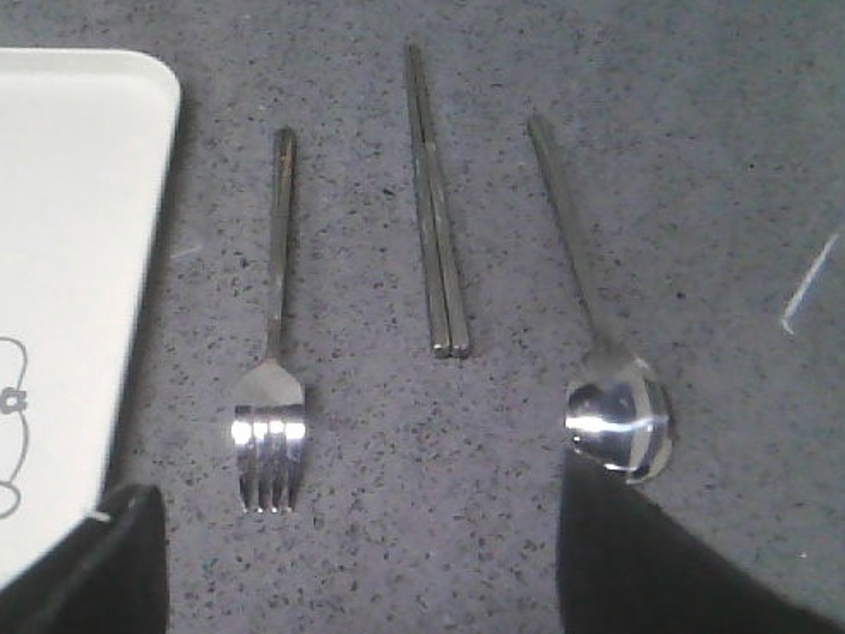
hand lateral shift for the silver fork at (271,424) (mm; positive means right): -32
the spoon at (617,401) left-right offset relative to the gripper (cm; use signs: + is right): 9.0
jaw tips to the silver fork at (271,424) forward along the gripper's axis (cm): 16.2
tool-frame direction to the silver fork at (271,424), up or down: down
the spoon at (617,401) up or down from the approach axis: down
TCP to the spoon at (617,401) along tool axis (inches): 6.7
